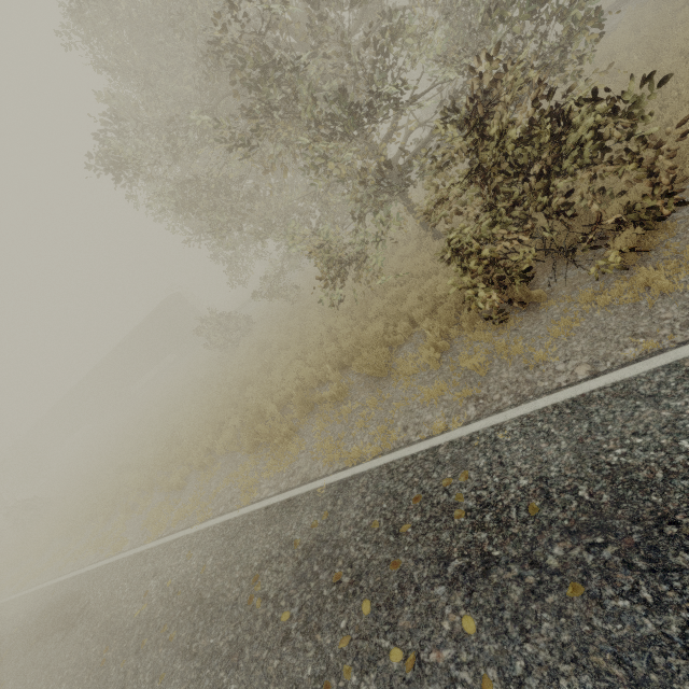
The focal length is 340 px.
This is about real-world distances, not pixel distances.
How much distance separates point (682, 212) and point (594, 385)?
3639 mm

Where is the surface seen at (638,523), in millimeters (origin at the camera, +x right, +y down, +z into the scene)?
(2380, 1449, 2785)

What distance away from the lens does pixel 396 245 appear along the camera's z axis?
1289 cm

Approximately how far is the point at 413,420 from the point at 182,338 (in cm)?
3082

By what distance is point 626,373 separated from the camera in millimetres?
3859

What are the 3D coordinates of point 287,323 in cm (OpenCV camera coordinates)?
(-262, -98, 1600)

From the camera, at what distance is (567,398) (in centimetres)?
409

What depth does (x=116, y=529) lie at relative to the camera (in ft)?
38.2

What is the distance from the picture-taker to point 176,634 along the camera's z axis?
5449 millimetres

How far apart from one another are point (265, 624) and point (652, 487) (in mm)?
4626

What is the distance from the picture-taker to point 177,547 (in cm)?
766

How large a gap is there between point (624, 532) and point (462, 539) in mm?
1426

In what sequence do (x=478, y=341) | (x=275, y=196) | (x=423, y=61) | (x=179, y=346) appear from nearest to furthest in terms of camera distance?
(x=478, y=341) < (x=423, y=61) < (x=275, y=196) < (x=179, y=346)

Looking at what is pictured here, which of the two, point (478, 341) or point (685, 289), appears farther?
point (478, 341)

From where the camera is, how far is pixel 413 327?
8.56m

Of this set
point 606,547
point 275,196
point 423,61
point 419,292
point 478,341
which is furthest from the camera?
point 275,196

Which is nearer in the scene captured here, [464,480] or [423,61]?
[464,480]

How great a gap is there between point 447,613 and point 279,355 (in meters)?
10.9

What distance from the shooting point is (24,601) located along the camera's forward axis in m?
12.0

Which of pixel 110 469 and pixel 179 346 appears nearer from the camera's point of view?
pixel 110 469

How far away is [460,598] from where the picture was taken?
322 cm

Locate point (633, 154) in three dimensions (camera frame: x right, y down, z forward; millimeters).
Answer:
(3707, -2437, 4418)
